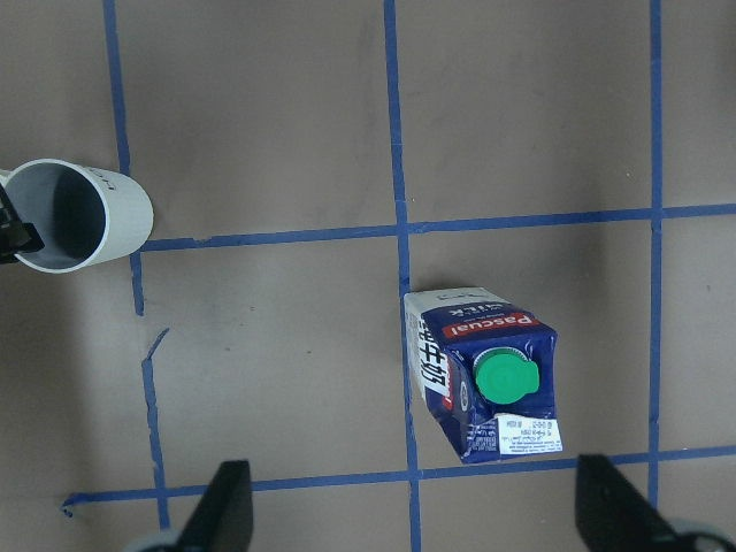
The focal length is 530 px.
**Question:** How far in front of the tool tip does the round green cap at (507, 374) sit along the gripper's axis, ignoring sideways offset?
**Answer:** Approximately 149 millimetres

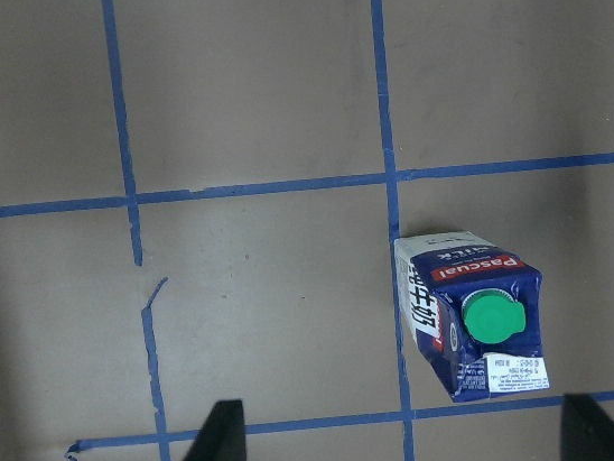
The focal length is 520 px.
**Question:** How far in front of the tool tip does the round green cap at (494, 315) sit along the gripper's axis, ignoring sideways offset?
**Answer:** Approximately 152 millimetres

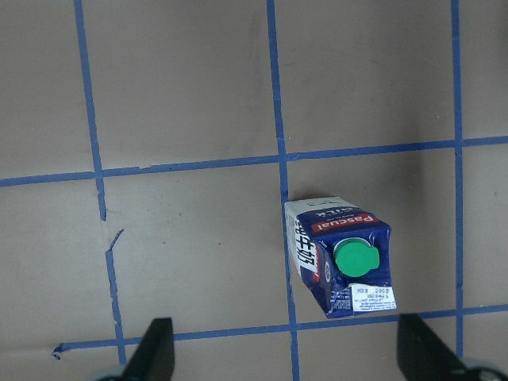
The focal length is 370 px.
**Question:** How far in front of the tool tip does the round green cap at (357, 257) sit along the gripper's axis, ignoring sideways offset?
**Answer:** Approximately 149 millimetres

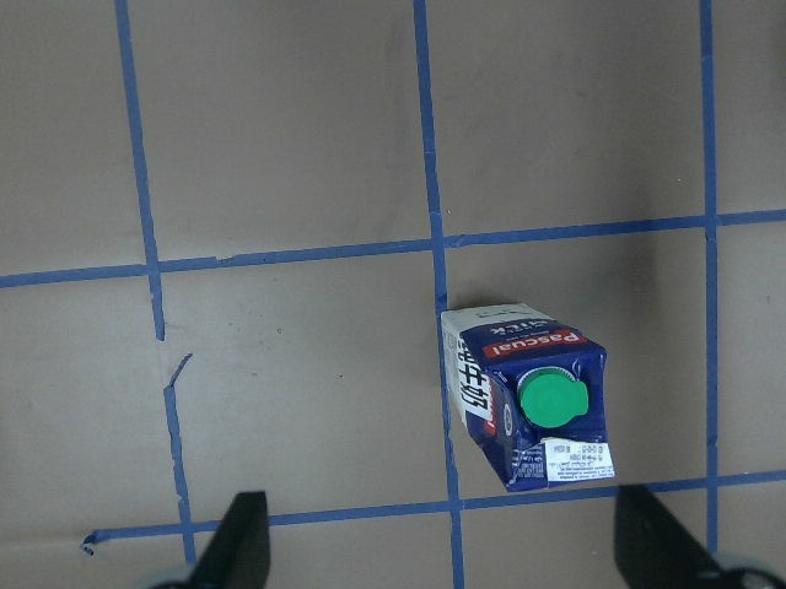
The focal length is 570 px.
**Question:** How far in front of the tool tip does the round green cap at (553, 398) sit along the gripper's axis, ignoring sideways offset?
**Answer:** Approximately 148 millimetres

